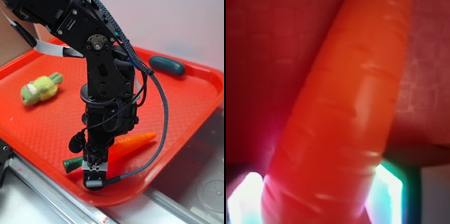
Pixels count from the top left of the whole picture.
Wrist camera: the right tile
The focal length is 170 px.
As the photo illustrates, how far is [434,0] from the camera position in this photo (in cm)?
5.7

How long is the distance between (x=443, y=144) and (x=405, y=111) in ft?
0.07

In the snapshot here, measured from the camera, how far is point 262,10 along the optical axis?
0.05 m

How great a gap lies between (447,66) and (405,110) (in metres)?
0.02

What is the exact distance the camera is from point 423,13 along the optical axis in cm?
5.8

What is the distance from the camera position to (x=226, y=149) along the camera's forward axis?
0.180 ft

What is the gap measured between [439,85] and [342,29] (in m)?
0.04

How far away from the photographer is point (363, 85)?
0.05 m

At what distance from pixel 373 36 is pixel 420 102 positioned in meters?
0.03

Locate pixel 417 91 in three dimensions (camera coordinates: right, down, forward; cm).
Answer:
(2.7, -0.7, 6.2)

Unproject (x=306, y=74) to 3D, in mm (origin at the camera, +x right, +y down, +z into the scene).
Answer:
(-10, -12, 55)

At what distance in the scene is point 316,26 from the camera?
0.05 metres

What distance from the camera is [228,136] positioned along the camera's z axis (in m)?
0.05

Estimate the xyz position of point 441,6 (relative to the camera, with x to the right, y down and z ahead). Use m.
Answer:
(0.036, -0.036, 0.058)

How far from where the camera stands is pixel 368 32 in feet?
0.15

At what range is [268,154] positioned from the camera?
5.8 cm

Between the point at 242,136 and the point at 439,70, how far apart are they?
7.3 centimetres
